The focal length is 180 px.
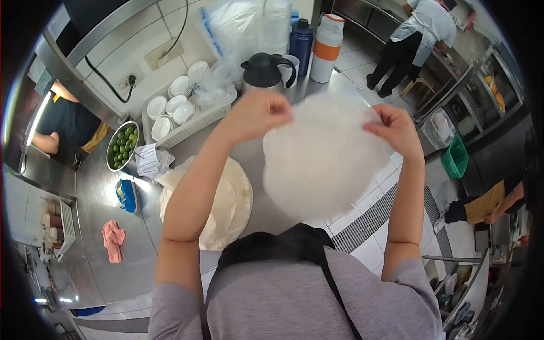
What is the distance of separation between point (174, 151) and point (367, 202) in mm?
1454

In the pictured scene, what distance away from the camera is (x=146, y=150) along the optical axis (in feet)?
1.308

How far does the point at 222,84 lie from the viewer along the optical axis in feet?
1.396

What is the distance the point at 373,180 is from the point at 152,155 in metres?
1.618

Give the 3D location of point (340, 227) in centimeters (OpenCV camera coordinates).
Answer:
(54.8, 46.2, 128.6)

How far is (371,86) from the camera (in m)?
1.753

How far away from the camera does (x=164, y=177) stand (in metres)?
0.416

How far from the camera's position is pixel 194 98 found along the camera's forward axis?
48.3 cm

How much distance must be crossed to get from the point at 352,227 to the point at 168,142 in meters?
1.385

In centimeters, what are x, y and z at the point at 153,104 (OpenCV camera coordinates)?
(-38.3, -21.2, 43.6)

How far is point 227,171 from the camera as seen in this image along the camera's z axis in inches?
18.00

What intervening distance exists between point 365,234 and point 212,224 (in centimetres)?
132.7

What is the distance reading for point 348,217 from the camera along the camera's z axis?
129.8cm

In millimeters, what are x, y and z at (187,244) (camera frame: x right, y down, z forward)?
(-137, 120, 240)

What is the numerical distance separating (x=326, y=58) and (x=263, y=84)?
25.1 centimetres

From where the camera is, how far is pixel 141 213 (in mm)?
450

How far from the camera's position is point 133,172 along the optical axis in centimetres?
47.8

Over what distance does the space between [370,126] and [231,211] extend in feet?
1.172
